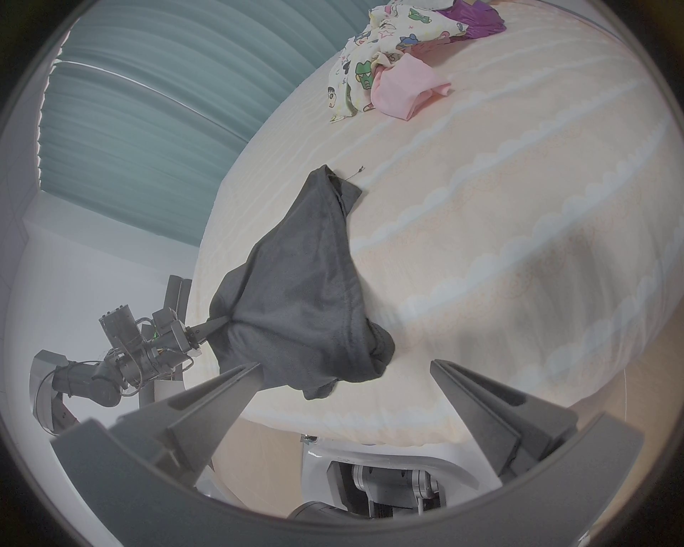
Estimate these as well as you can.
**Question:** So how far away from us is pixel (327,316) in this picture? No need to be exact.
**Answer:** 16 centimetres

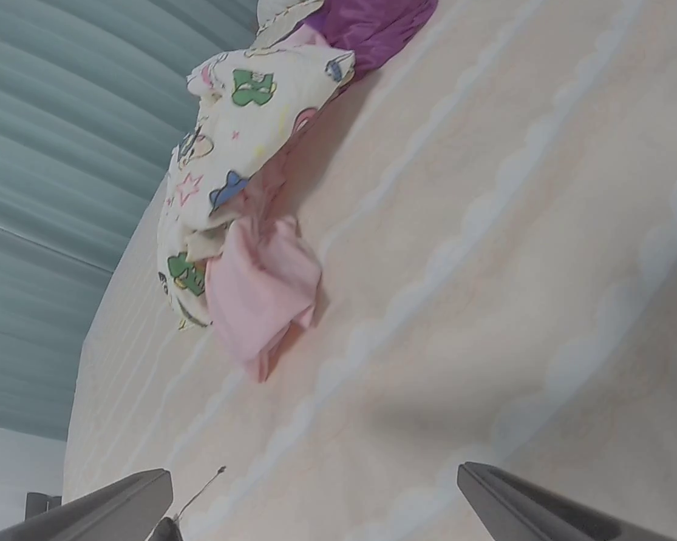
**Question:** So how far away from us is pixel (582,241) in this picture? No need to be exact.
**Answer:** 11 centimetres

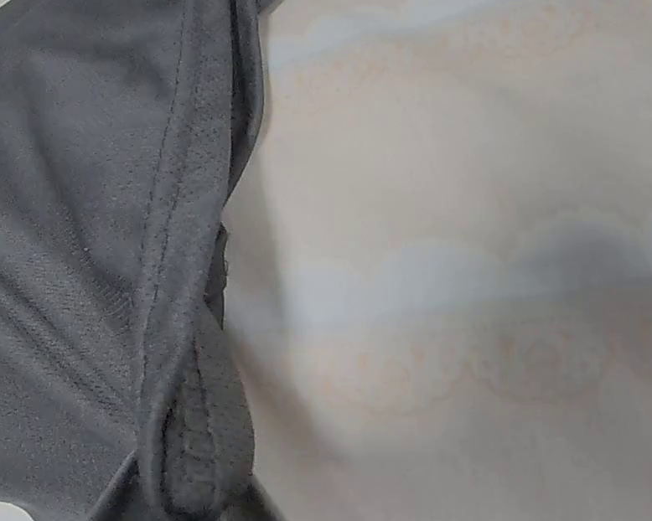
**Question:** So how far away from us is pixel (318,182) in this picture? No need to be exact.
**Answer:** 11 centimetres

